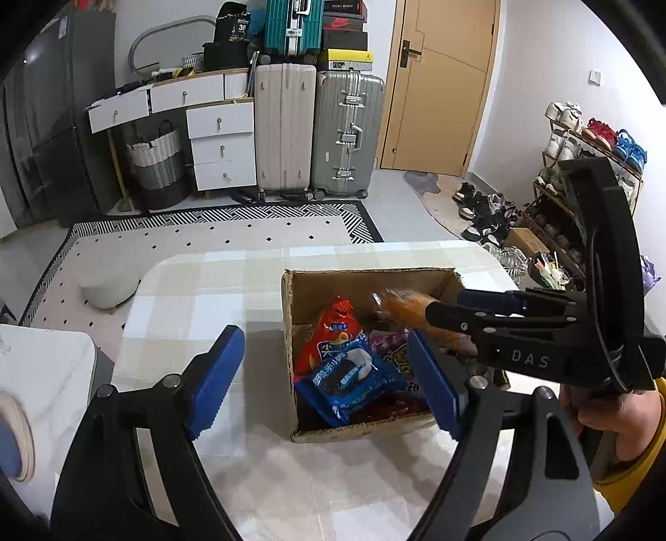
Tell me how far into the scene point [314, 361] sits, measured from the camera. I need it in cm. 25.0 cm.
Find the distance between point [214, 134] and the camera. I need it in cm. 132.7 cm.
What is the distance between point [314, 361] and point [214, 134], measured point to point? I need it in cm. 154.8 cm.
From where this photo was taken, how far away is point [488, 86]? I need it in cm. 193.0 cm.
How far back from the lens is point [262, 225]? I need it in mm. 1526 mm.
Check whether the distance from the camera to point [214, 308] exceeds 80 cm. No.
